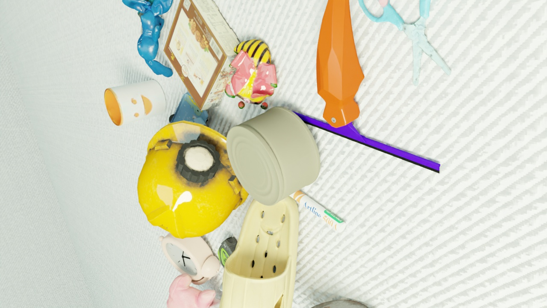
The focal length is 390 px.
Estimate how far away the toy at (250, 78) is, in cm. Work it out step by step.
Endpoints: (261, 40), (261, 108)
True span ≈ 10.1 cm
Span in pixels = 108 - 40 = 68 px
Distance from the camera = focal length · true span / span in pixels = 390 · 10.1 / 68 = 57.9 cm
